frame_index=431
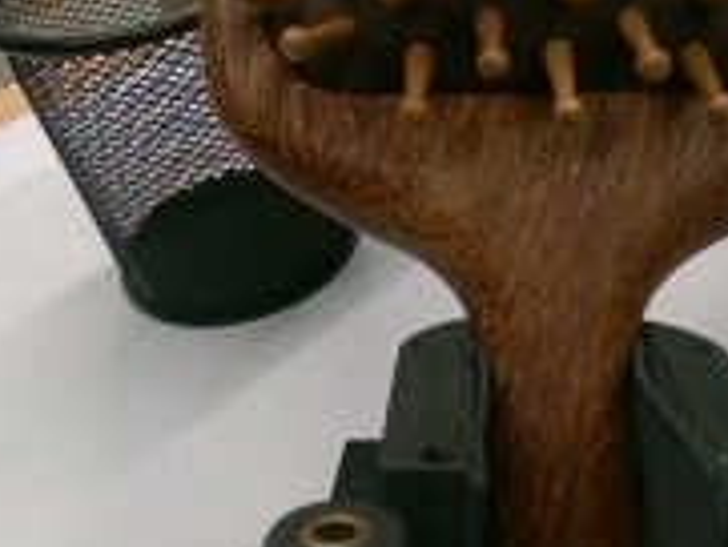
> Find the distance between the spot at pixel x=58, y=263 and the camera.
0.331m
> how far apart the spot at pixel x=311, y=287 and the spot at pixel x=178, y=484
0.080m
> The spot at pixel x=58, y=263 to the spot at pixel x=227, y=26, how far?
0.261m
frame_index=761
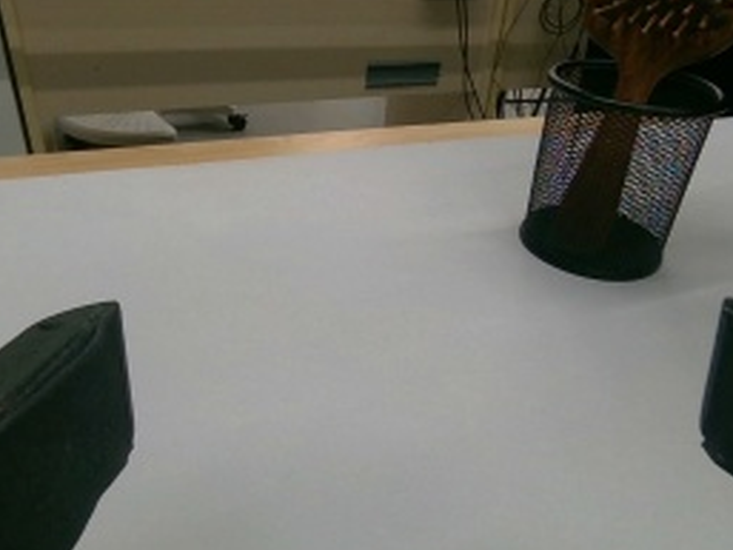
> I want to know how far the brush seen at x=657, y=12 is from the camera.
0.313m
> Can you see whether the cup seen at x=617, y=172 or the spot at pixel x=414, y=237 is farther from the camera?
The spot at pixel x=414, y=237
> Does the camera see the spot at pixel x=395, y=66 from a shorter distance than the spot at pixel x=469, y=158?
No
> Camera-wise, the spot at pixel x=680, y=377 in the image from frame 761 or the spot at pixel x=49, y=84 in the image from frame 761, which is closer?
The spot at pixel x=680, y=377 in the image from frame 761
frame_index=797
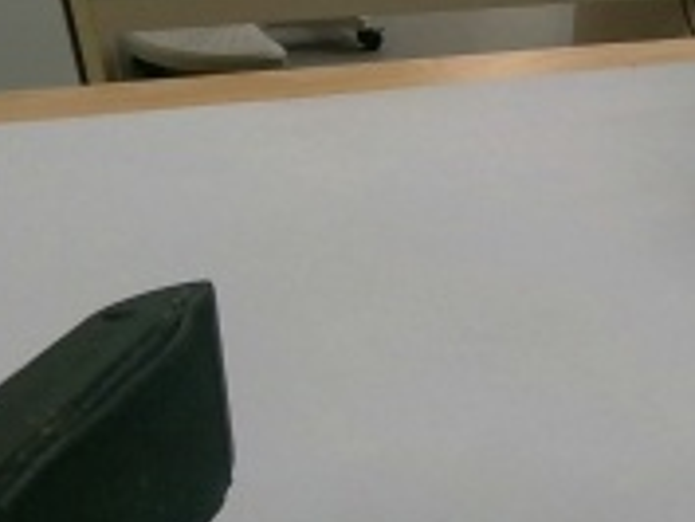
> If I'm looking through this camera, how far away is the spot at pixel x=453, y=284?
0.303m
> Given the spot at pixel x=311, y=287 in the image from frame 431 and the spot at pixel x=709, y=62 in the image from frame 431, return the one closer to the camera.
The spot at pixel x=709, y=62 in the image from frame 431
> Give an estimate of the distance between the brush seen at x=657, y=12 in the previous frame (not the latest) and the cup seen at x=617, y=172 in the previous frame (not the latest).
0.081m
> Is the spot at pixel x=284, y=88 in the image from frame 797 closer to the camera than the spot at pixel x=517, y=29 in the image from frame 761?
Yes
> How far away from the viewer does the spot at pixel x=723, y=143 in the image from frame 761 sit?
0.568m
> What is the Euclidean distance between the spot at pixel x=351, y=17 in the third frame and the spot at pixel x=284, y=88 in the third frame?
1.052m
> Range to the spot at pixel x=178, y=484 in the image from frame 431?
0.235m
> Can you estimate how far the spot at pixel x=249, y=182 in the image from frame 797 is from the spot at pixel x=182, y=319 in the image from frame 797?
0.290m
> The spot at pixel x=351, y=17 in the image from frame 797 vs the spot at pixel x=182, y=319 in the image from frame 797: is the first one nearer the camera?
No
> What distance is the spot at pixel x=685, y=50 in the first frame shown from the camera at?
0.081m
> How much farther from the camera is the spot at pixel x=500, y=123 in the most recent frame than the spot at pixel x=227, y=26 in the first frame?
0.328m
